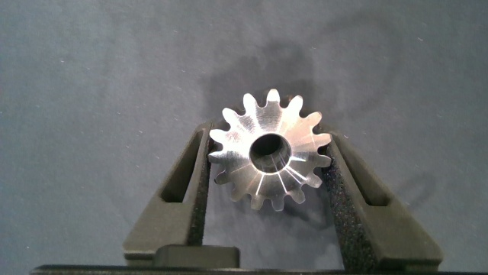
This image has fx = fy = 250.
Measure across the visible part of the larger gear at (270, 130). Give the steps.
Real size ≈ 4.5 cm
Edges: (268, 197), (272, 89)
Size in pixels = √((272 - 268)² + (197 - 89)²) = 108 px
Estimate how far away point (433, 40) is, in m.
0.130
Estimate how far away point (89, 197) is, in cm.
15.4
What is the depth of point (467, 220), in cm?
15.2
